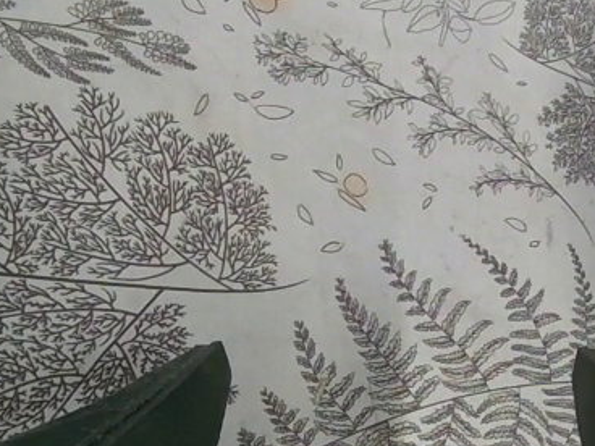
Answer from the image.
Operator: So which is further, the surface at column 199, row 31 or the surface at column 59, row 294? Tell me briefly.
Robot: I think the surface at column 199, row 31.
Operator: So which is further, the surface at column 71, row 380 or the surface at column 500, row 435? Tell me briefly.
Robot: I think the surface at column 500, row 435.
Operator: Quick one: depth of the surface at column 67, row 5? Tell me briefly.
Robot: I'd estimate 7.9 inches.
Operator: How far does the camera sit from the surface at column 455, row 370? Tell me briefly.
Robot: 8.1 inches, roughly.
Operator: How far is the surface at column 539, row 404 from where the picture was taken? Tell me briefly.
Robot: Roughly 8.3 inches.
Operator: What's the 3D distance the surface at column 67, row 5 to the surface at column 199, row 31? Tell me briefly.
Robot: It comes to 1.4 inches.
